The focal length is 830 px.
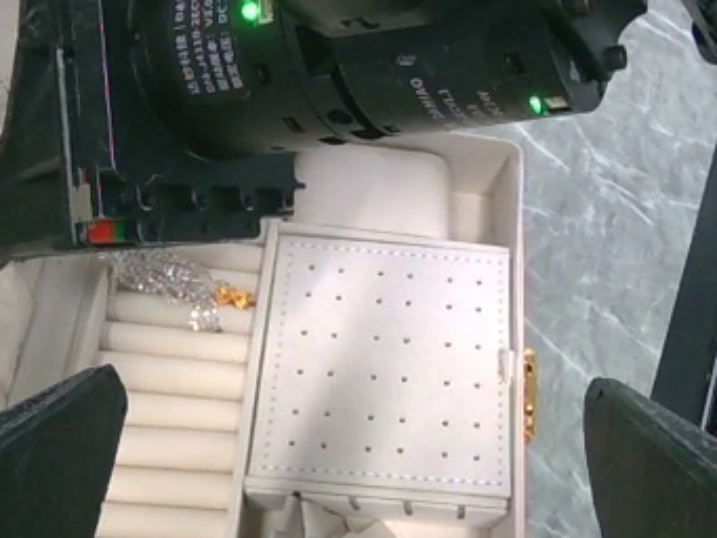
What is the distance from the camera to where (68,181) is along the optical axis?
20.7cm

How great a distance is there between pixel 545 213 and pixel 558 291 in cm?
4.7

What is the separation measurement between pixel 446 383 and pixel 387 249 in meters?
0.062

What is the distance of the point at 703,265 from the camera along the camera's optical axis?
44.7 centimetres

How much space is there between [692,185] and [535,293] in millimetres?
125

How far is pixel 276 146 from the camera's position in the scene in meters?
0.211

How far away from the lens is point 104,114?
7.90 inches

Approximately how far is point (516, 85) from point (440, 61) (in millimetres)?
16

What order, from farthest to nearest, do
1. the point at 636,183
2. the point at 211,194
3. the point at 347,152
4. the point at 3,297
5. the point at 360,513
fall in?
the point at 636,183
the point at 347,152
the point at 360,513
the point at 3,297
the point at 211,194

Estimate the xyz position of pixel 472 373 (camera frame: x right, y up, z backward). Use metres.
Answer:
(0.045, -0.041, -0.323)

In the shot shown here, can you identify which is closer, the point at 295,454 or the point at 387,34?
the point at 387,34

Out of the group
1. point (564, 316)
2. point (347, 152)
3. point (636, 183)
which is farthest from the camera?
point (636, 183)

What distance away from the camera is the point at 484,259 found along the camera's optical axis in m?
0.345

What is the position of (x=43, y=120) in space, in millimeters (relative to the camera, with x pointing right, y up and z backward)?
(-87, 41, -230)

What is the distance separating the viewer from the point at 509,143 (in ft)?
1.243

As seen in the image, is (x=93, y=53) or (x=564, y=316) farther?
(x=564, y=316)

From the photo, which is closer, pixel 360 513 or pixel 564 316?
pixel 360 513

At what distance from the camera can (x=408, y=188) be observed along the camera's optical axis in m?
0.369

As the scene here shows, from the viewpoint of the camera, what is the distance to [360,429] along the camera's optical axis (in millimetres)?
309

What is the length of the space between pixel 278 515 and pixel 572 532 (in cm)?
15.0

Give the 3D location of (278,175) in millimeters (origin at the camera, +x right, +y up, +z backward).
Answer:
(-24, 28, -249)

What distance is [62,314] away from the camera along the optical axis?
0.314 m
